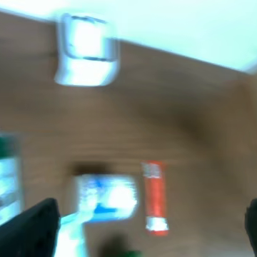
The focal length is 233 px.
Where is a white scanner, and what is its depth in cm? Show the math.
Pixel: (88, 48)
Endpoints: (87, 86), (89, 15)
Apparent size = √((89 - 87)² + (86 - 15)²) = 71 px
Real size ≈ 13.8 cm
Depth = focal length × real size / apparent size = 233 × 13.8 / 71 = 45.3 cm
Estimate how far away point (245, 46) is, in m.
0.813
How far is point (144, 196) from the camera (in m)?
0.495
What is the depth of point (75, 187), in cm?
41.3
